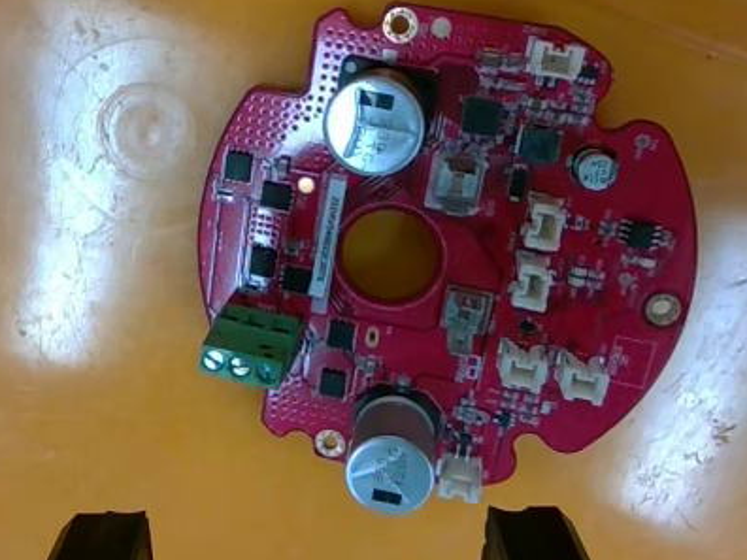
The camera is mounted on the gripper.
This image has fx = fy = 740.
(1) Exceeds 0.2 m in width: the circuit board?
A) No
B) Yes
Solution: A
